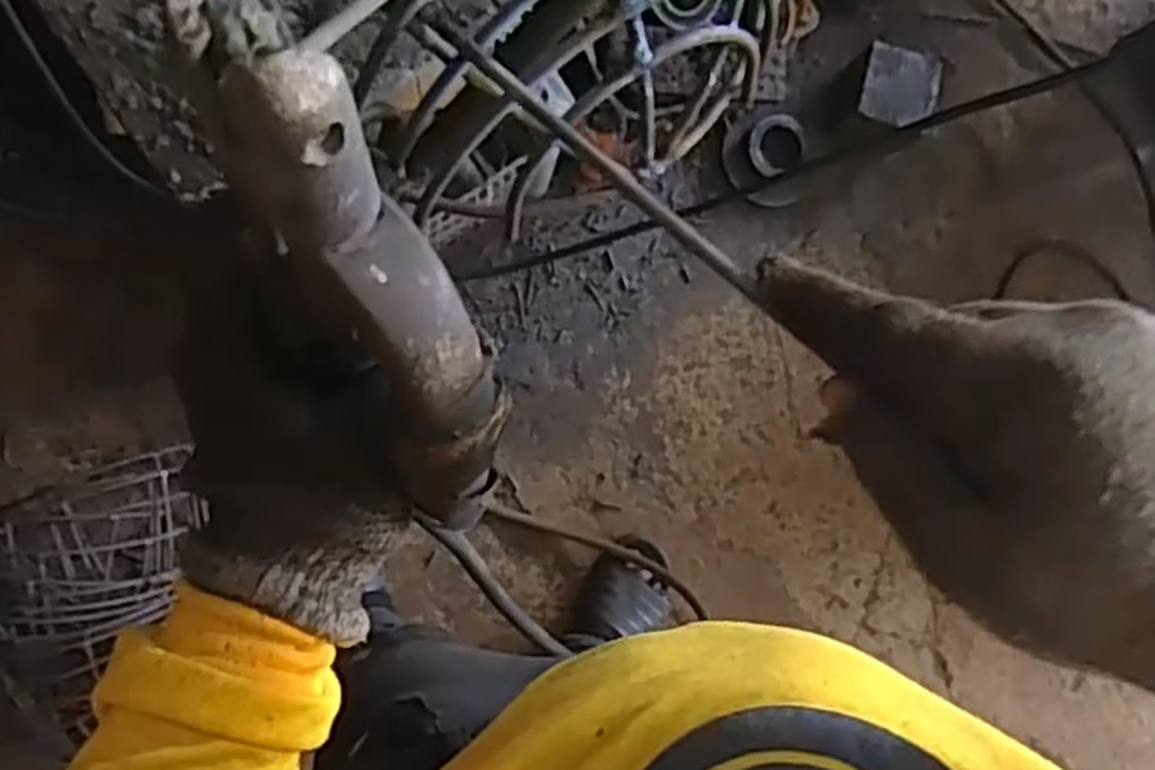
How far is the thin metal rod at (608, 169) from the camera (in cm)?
29.3
